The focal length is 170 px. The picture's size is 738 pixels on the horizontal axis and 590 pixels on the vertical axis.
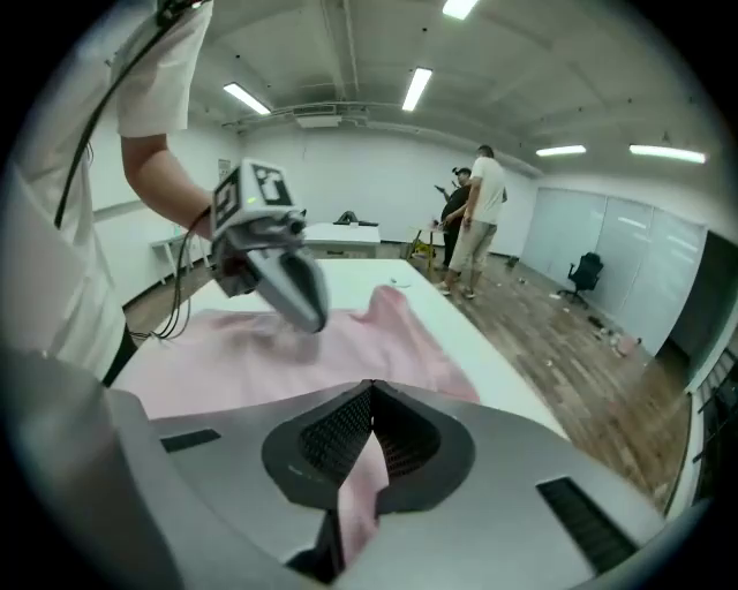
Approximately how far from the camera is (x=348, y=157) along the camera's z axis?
3540 millimetres

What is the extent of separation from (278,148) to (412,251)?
4.37m

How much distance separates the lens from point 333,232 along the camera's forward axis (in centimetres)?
132.8

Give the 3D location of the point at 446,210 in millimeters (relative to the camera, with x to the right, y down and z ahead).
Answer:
(1129, -1321, 2341)

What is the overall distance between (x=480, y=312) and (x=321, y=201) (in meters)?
4.29

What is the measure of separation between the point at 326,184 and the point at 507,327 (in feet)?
15.32

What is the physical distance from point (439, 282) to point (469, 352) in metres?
2.29

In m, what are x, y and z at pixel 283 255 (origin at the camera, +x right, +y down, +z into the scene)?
(-0.091, -0.044, 0.165)

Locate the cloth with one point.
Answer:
(367, 360)

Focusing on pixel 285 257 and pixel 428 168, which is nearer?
pixel 285 257

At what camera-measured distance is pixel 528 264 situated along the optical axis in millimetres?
4114

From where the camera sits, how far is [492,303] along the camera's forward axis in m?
2.03

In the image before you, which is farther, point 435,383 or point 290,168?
point 290,168

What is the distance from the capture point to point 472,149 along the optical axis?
3.30 metres

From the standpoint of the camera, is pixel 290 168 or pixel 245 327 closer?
pixel 245 327

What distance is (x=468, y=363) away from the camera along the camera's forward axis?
0.946 feet

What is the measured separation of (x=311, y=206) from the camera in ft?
13.37

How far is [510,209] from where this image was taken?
12.943 feet
